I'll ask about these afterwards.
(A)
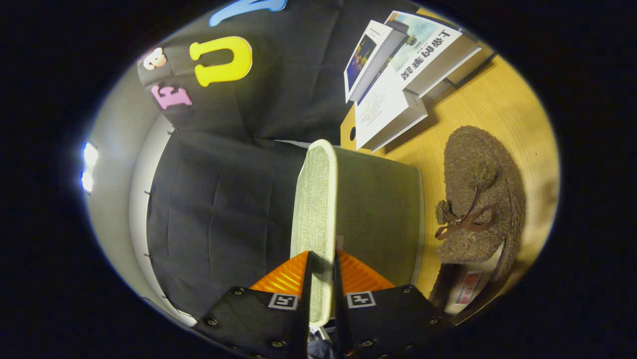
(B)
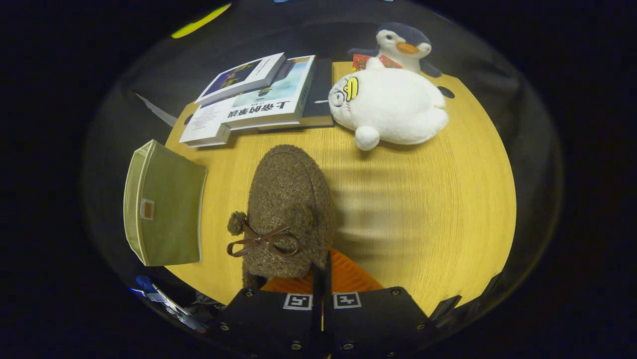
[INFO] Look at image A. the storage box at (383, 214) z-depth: 8 inches
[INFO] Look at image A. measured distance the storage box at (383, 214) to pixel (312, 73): 24 inches
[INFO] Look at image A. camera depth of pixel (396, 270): 7 inches
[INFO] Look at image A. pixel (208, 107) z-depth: 27 inches
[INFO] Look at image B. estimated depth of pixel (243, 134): 13 inches
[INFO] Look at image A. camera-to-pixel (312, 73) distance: 19 inches
